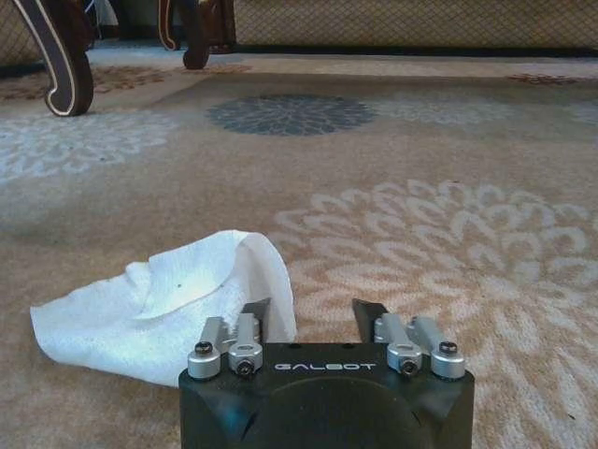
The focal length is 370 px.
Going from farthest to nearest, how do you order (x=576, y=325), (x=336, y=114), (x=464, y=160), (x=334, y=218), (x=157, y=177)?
(x=336, y=114), (x=464, y=160), (x=157, y=177), (x=334, y=218), (x=576, y=325)

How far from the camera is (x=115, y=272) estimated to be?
0.326 m

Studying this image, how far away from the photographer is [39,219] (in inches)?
16.15

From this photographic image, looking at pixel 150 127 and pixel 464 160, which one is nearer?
pixel 464 160

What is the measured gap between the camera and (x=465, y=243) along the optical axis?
0.361m

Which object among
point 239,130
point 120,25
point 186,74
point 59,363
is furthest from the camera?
point 120,25

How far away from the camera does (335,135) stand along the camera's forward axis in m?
0.665

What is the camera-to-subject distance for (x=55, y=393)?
0.223 metres

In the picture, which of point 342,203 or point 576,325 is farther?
point 342,203

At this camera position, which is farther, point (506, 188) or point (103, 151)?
point (103, 151)

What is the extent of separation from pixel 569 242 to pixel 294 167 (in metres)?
0.339

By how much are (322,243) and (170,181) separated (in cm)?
25.0

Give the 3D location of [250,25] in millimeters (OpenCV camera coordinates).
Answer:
(-205, -953, 1725)

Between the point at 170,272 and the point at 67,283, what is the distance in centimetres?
10.4

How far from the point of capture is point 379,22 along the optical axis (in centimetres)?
163.2

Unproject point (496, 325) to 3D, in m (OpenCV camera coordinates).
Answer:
(0.149, 0.073, 0.268)

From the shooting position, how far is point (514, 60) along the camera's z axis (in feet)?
5.059

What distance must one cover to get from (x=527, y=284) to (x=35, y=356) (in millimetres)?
380

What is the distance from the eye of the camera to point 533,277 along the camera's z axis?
1.033ft

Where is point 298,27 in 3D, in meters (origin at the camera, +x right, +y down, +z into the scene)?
(0.020, -0.930, 1.699)

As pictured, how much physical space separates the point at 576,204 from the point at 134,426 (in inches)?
19.68

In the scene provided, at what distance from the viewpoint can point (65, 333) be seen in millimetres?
244

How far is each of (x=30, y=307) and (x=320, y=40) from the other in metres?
1.742
